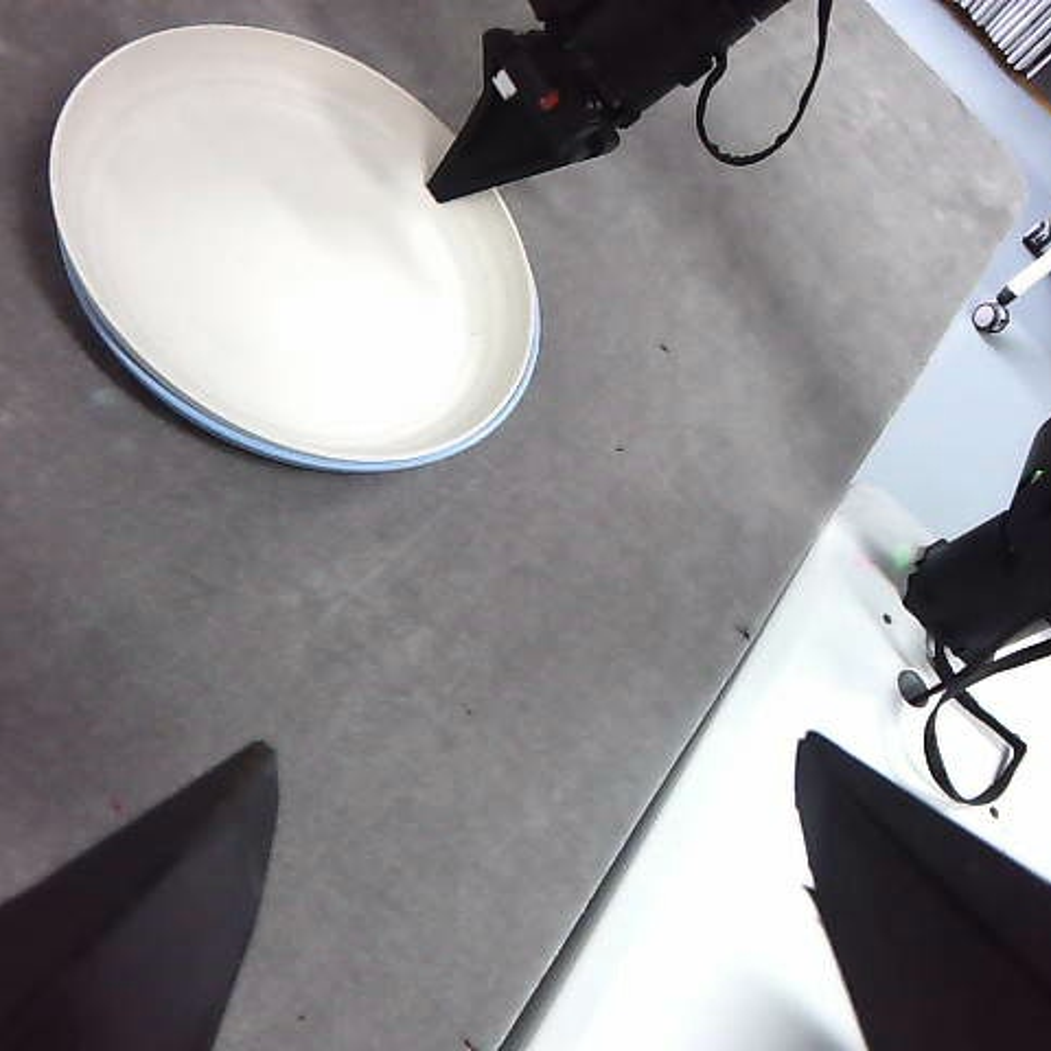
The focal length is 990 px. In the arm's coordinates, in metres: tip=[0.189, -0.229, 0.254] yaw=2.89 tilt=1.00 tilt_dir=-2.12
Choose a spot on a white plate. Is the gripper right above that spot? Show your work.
White plate: pixel (285, 231)
Where the gripper would land: (226, 1013)
Gap right in the image ≈ -0.029 m, ignoring height (the point only appears right of the landing spot because of the viewpoint)
Gap up in the image ≈ 0.305 m
Image right, in the arm's axes = (cos(yaw), sin(yaw)) = (cos(2.89), sin(2.89)) = (-0.969, 0.249)
Image up, in the arm's axes = (-sin(yaw), cos(yaw)) = (-0.249, -0.969)
Move = gap right × image right + gap up × image up = -0.029 × (-0.969, 0.249) + 0.305 × (-0.249, -0.969) = (-0.048, -0.303) m
Goal = tip + move = (0.189, -0.229) + (-0.048, -0.303) = (0.141, -0.532) m
Distance to move = √((-0.048)² + (-0.303)²) = 0.307 m
Lined up (within 0.02 m)? 0.307 ≥ 0.02, so no
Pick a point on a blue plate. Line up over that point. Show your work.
Blue plate: pixel (119, 338)
Where the gripper would land: (226, 1013)
Gap right in the image ≈ -0.079 m
Gap up in the image ≈ 0.209 m
Image right, in the arm's axes = (cos(yaw), sin(yaw)) = (cos(2.89), sin(2.89)) = (-0.969, 0.249)
Image up, in the arm's axes = (-sin(yaw), cos(yaw)) = (-0.249, -0.969)
Move = gap right × image right + gap up × image up = -0.079 × (-0.969, 0.249) + 0.209 × (-0.249, -0.969) = (0.025, -0.222) m
Goal = tip + move = (0.189, -0.229) + (0.025, -0.222) = (0.214, -0.451) m
Distance to move = √(0.025² + (-0.222)²) = 0.223 m
Already lined up (within 0.02 m)? 0.223 ≥ 0.02, so no
